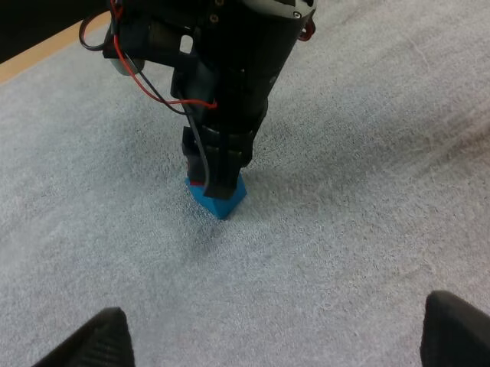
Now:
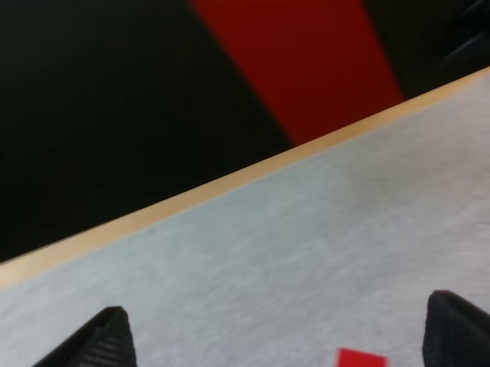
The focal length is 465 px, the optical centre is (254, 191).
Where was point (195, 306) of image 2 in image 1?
[75, 133]
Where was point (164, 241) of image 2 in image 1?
[37, 78]
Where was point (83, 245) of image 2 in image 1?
out of view
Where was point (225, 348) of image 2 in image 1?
[106, 163]
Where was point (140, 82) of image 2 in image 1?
out of view
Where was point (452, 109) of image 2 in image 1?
out of view
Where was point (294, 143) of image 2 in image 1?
out of view
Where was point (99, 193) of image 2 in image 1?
out of view
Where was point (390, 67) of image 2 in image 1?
out of view
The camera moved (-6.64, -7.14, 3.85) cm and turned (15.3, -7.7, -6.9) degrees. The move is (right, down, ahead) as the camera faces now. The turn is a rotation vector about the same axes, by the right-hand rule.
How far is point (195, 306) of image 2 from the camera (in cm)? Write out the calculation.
Match in image 1: (75, 133)
Lens distortion: small
With the camera's turn undone = (75, 133) rotated by (-15.3, 7.7, 6.9) degrees = (145, 241)
Parallax in y = 241 - 306 = -65 px
Pixels from centre = 241 - 191 = 50 px
Depth = (focal length * move down - pixels from centre * move ahead) / parallax = (465 * (-7.14) - 50 * 3.85) / (-65) = (-3320.1 - 192.5) / (-65) = -3512.6 / (-65) = 54.0 cm
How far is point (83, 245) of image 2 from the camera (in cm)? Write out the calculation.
Match in image 1: out of view, so can't triangulate
Estimated depth ~ 65.3 cm
